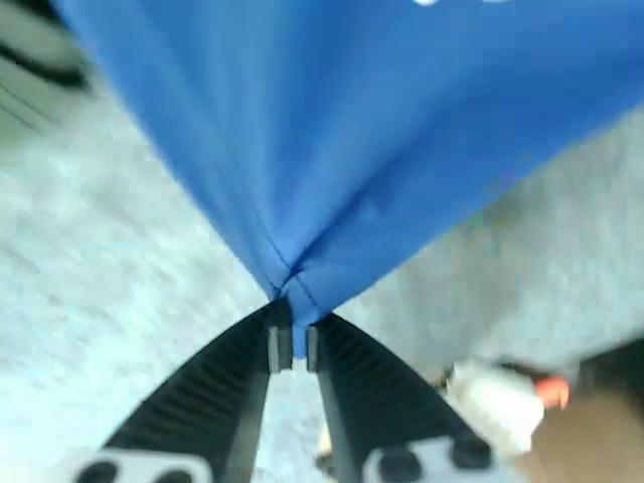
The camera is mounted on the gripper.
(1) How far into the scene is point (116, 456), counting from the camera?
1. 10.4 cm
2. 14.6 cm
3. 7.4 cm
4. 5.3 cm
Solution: 3.
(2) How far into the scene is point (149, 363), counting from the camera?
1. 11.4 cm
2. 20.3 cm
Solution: 2.
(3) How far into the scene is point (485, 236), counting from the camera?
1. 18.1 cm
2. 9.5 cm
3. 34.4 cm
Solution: 1.
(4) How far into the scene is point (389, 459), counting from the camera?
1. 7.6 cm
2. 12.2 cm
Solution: 1.
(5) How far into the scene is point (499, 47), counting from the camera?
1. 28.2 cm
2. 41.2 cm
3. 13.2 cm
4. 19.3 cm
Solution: 3.
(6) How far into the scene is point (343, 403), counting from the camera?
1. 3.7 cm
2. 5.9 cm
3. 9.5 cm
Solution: 3.
